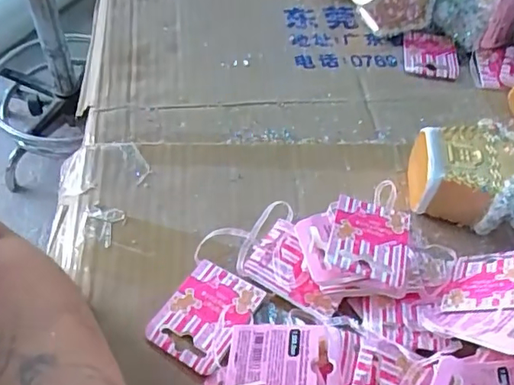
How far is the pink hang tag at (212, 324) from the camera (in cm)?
31.3
